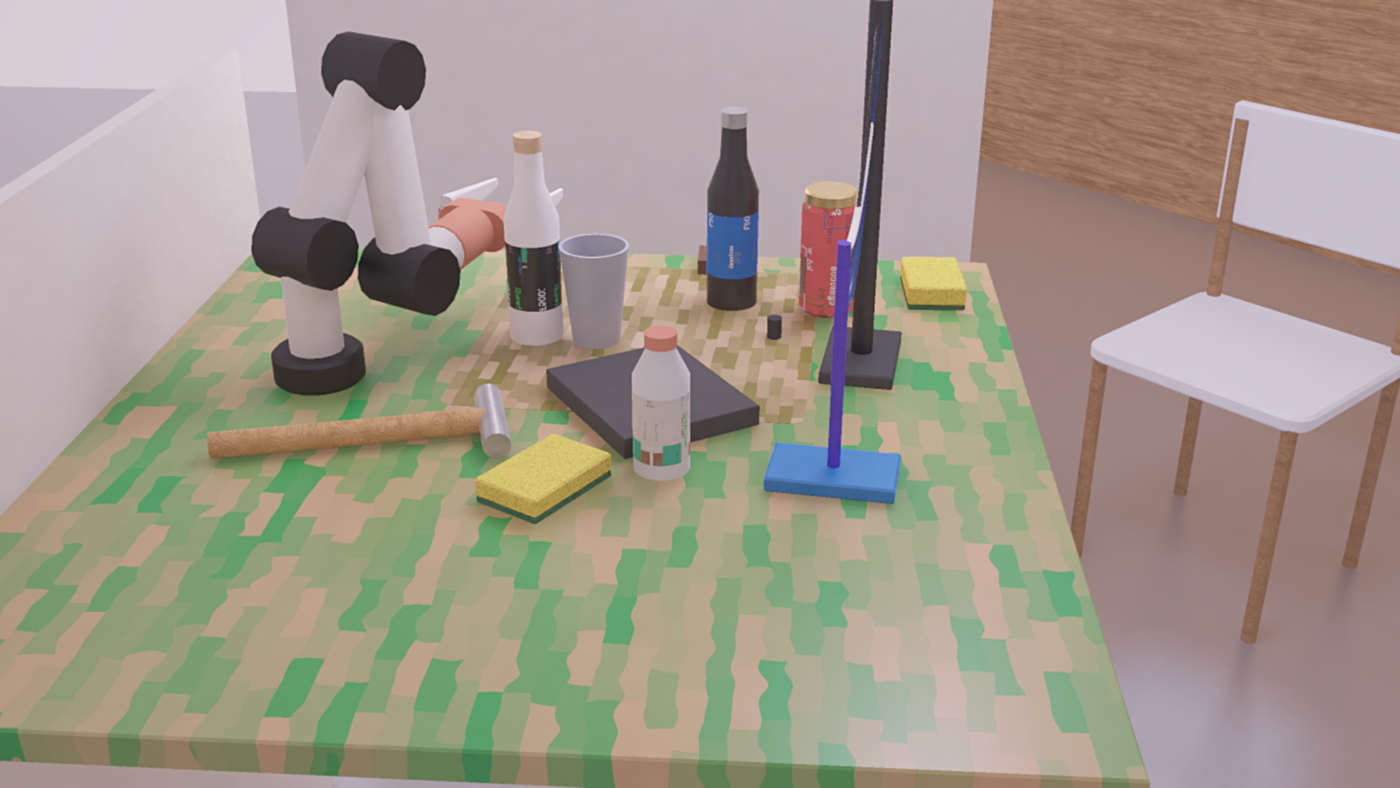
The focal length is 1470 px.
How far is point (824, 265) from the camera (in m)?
1.676
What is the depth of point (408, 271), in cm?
149.5
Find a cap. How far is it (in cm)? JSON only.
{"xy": [774, 327], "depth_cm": 164.5}
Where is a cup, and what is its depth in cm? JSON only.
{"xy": [595, 287], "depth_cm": 158.7}
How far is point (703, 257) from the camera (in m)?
1.834
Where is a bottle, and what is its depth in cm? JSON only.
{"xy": [661, 408], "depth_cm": 133.0}
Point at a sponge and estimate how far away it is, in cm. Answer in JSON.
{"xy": [543, 478], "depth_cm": 131.6}
